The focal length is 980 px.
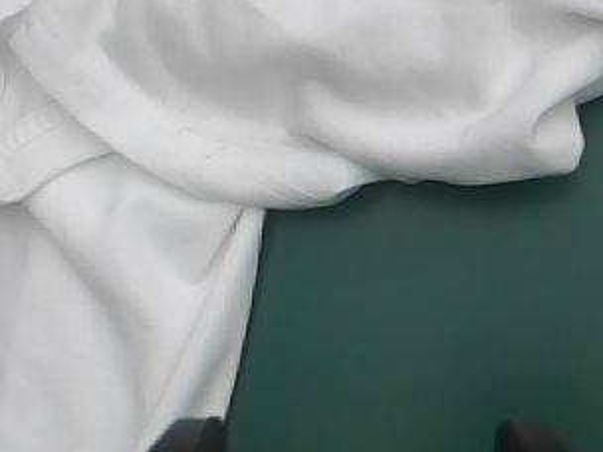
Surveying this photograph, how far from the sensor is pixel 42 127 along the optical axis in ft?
1.272

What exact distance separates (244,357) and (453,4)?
0.479 ft

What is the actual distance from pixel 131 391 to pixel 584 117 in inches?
7.56

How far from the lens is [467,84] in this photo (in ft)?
1.074

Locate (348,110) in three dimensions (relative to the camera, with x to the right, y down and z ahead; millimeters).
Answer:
(16, -41, 341)

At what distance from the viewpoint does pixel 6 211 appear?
0.392 metres

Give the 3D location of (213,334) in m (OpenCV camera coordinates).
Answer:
(-0.032, 0.040, 0.359)

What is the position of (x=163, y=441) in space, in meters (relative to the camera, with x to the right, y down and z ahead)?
(-0.015, 0.024, 0.110)

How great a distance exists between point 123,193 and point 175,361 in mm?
66

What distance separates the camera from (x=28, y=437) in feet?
1.214

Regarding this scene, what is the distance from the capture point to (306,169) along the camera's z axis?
1.177ft

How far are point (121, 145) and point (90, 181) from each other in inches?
1.30

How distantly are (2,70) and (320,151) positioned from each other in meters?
0.127

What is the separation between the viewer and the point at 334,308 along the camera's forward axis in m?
0.356

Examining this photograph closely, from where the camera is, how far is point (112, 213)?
1.226ft

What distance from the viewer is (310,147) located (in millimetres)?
358

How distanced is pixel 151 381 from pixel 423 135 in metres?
0.132

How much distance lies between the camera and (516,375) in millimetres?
338
